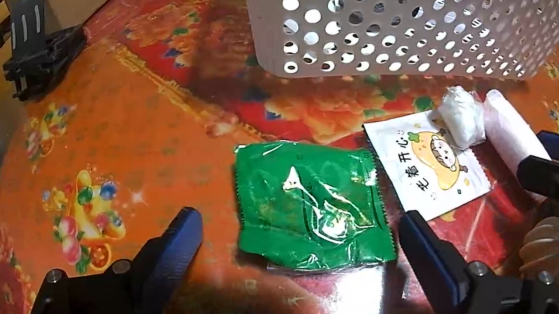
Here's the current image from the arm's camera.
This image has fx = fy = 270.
To grasp the crinkled green foil packet, the gripper must open about 6.8 centimetres.
The camera is separated from the crinkled green foil packet by 11.6 centimetres.
